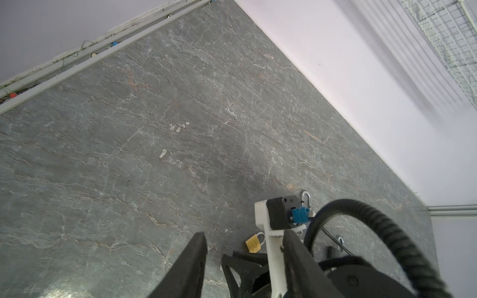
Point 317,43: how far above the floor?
0.074 m
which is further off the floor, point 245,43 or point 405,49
point 405,49
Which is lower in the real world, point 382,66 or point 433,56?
point 382,66
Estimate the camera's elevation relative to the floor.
0.292 m
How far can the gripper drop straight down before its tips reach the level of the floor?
0.198 m
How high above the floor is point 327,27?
0.116 m
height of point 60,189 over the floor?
0.000 m
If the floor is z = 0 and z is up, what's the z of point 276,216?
0.137 m
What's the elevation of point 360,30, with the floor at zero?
0.164 m
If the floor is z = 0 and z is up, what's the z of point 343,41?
0.123 m
